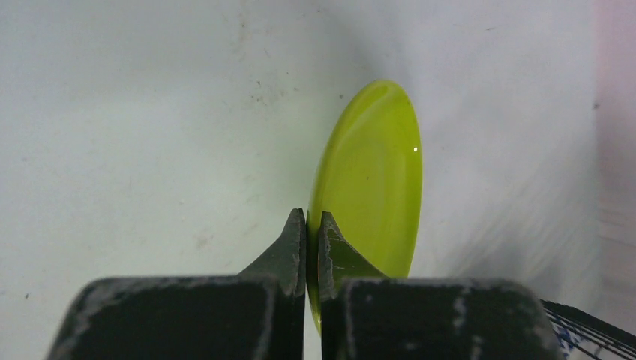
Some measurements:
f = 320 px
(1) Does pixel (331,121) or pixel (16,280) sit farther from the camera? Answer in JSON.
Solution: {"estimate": "pixel (331,121)"}
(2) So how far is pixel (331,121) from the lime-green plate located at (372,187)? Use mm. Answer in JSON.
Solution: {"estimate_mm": 54}
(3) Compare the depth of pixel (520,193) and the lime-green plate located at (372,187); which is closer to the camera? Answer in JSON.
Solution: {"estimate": "lime-green plate located at (372,187)"}
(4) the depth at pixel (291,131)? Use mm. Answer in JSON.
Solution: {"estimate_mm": 209}
